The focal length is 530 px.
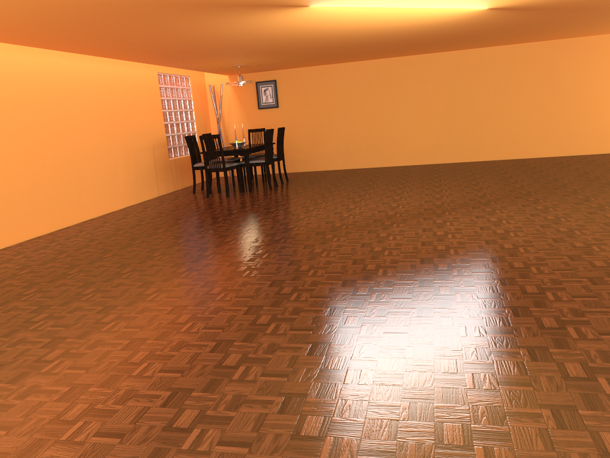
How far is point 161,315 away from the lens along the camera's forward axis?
269 centimetres

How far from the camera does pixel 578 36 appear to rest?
7.53 metres

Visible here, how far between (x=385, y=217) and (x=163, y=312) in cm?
247

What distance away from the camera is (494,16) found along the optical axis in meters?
5.14

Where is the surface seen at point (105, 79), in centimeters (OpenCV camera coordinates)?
(-239, -178, 632)

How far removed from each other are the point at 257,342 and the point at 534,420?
1.14 m

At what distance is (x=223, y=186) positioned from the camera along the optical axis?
26.2 ft

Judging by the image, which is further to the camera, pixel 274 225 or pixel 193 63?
pixel 193 63

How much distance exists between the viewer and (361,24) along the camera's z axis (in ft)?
16.1

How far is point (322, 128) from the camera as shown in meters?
8.84

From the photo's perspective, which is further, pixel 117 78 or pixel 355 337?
pixel 117 78

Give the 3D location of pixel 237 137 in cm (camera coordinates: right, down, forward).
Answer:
(-117, -160, 922)

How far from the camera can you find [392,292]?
274 centimetres

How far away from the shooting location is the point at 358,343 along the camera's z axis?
2171 millimetres

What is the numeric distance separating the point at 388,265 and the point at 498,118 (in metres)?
5.89

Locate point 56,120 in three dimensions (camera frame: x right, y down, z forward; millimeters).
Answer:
(-2578, -1127, 5476)

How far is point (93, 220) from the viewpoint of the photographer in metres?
5.87

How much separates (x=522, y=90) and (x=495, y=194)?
3.52 meters

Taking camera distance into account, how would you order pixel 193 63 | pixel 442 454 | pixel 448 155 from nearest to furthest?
pixel 442 454
pixel 193 63
pixel 448 155

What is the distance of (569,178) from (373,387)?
505cm

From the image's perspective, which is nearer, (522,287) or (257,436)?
(257,436)

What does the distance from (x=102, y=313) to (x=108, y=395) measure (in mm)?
955

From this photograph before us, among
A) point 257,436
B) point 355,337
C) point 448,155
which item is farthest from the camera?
point 448,155
